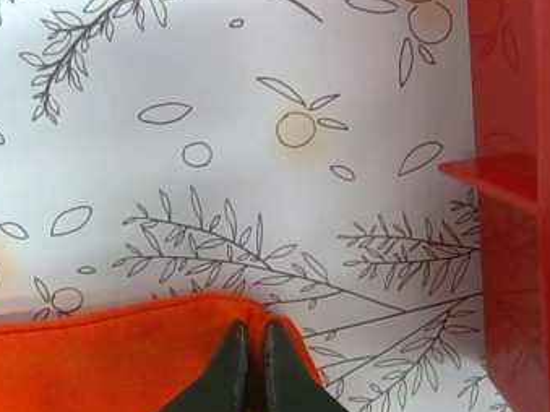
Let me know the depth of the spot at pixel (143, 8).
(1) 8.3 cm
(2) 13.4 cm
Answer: 2
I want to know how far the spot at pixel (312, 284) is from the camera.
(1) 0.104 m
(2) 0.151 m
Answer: 2
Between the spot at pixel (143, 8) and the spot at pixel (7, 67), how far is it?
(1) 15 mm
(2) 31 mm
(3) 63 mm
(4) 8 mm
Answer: 2
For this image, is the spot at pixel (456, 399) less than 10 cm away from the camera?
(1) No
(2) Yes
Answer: 1
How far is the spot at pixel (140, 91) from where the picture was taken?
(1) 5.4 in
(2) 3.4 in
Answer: 1
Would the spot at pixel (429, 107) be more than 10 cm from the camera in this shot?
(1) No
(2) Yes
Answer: 2
